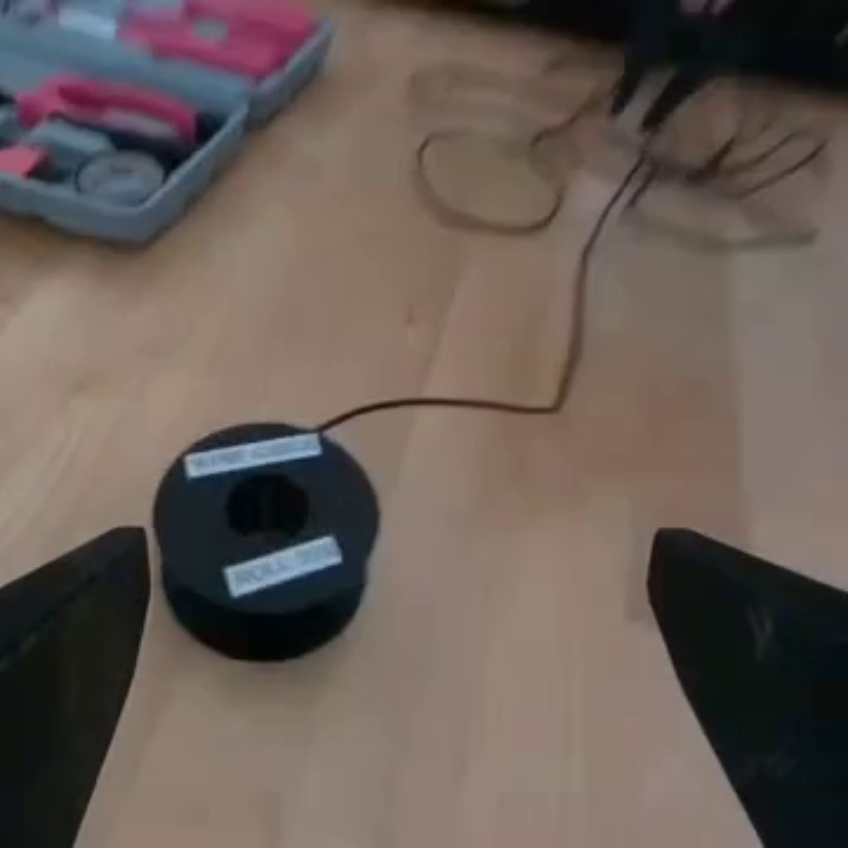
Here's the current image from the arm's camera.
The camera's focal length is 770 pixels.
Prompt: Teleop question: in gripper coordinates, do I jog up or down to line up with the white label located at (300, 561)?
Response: down

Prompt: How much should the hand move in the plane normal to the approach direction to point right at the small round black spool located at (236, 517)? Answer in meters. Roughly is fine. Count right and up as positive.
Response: (-0.04, -0.05)

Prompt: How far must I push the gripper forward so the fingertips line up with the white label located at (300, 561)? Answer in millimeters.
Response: 97

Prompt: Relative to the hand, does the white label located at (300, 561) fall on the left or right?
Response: left

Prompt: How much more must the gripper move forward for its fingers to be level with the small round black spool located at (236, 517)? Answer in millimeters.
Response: 112

